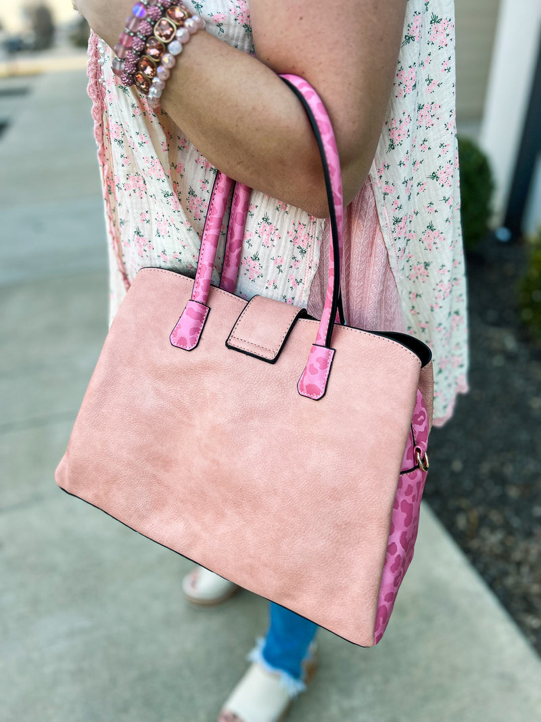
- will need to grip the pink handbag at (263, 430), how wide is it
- Around 36.8 centimeters, I'd say.
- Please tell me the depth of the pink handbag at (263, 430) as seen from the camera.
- Its depth is about 68.8 centimeters.
